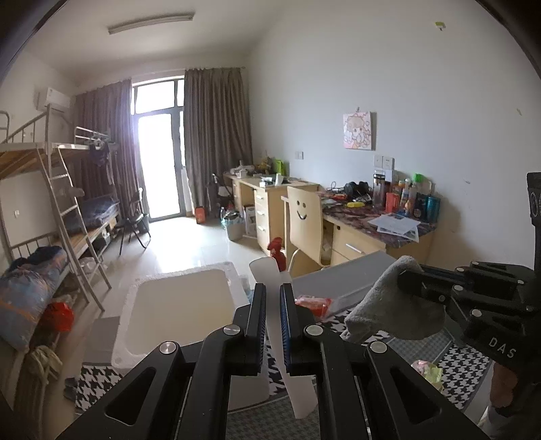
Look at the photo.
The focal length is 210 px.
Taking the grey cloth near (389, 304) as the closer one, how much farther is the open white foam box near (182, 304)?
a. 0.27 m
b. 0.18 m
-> b.
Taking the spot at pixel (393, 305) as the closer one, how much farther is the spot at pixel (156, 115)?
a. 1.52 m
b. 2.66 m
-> b.
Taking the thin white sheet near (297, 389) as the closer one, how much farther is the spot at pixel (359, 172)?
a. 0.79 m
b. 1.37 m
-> b.
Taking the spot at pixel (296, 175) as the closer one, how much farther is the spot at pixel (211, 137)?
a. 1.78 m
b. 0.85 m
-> b.
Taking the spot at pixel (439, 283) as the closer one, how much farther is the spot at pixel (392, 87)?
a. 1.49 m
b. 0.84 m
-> b.
